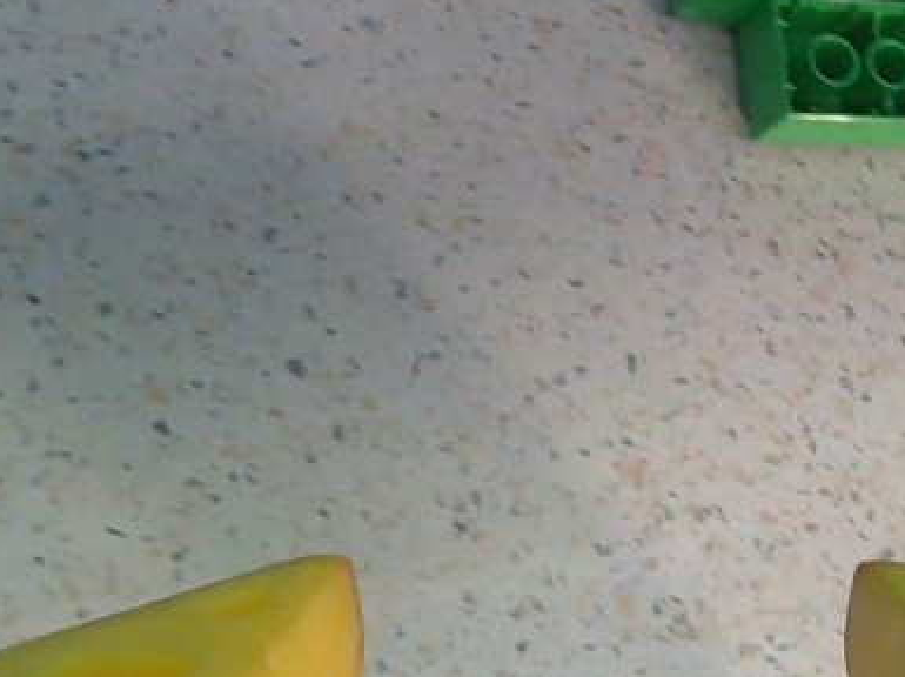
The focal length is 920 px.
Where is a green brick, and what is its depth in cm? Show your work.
Location: (833, 69)
Endpoints: (873, 147), (877, 1)
Size in the image = sqrt((877 - 873)^2 + (147 - 1)^2) = 146 px
True size: about 3.6 cm
Depth = focal length * true size / size in the image = 920 * 3.6 / 146 = 22.7 cm
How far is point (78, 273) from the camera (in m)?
0.18
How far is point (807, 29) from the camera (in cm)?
22.3
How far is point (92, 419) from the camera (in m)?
0.18
